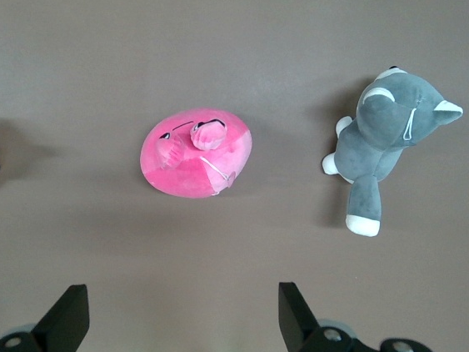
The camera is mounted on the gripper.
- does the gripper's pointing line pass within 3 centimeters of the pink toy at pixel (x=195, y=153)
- no
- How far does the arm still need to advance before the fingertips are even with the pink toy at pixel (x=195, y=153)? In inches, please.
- About 12.3 inches, forward only.
